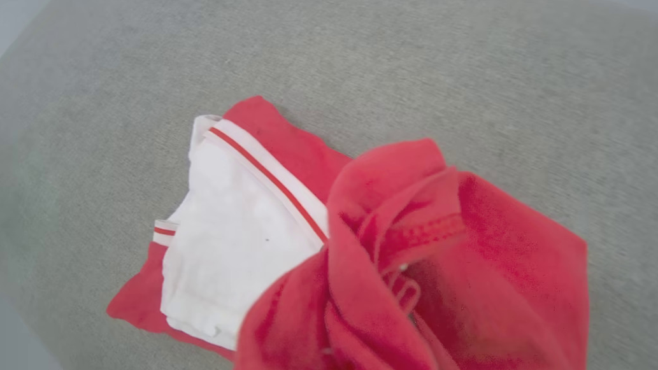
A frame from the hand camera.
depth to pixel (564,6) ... 24.8 centimetres
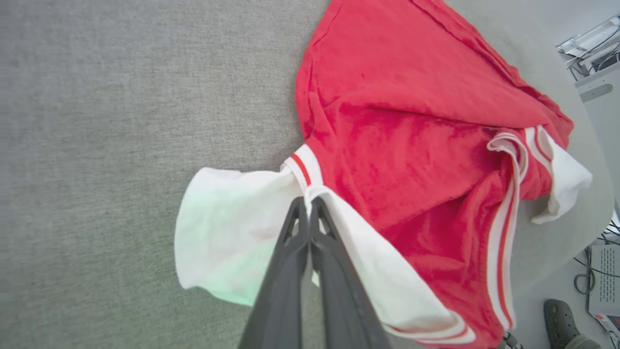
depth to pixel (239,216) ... 12.2 centimetres
